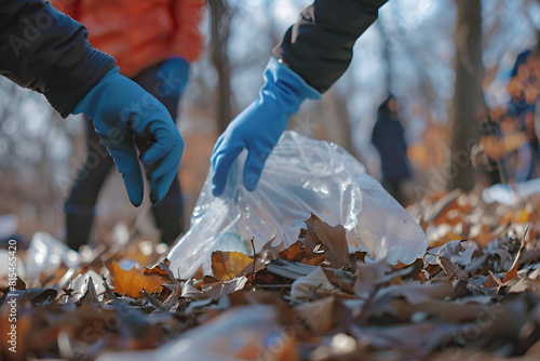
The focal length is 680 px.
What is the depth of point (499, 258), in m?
0.991
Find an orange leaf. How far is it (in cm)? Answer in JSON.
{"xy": [329, 241], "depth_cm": 93.7}
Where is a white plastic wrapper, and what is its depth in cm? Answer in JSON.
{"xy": [294, 203], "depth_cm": 112.5}
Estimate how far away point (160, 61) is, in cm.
172.6
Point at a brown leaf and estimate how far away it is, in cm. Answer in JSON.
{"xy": [133, 280], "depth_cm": 97.4}
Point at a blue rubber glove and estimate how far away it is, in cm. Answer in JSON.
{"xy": [259, 125], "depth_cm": 120.1}
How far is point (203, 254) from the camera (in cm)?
109.3
